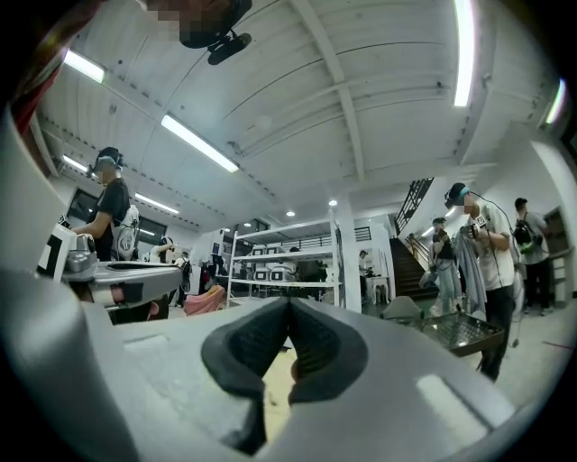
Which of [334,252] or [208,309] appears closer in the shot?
[334,252]

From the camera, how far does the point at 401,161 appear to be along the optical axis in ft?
6.393

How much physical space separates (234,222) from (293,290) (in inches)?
111.02

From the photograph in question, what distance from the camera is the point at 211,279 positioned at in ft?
16.039

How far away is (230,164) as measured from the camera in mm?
1763

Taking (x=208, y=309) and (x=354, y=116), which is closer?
(x=354, y=116)

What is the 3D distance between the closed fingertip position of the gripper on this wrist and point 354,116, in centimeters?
195.5

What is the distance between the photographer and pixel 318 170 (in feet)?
7.893

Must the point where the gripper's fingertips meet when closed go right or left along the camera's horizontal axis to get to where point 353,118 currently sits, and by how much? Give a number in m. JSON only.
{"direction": "right", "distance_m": 0.777}

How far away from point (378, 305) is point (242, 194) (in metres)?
4.726

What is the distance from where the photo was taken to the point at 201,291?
4.506 metres

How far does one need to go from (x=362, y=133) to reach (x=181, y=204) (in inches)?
184.04

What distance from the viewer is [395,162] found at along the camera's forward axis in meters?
2.000

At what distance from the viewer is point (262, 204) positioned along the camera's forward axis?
3.451m

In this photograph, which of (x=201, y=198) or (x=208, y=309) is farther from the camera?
(x=201, y=198)

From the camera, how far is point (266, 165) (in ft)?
7.554

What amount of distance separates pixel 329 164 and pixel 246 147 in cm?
145.3

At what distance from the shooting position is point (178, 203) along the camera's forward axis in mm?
3305

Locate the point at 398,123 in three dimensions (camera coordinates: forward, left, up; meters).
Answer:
(1.311, -1.543, 1.522)

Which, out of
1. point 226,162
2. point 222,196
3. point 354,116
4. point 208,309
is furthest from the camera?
point 222,196

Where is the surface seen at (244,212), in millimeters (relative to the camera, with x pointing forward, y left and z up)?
(3789, 1289, 512)

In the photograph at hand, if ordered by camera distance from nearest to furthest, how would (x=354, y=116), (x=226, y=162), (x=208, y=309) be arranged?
(x=354, y=116), (x=226, y=162), (x=208, y=309)

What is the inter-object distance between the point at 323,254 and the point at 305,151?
1663 millimetres

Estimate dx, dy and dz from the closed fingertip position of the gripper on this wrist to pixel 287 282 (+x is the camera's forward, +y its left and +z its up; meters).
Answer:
(1.806, 0.026, -0.719)

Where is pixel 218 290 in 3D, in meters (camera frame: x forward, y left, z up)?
(2.270, 1.334, -1.129)

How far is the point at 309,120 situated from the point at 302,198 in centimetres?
165.2

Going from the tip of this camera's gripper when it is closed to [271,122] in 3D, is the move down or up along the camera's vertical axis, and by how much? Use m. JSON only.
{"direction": "up", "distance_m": 1.279}
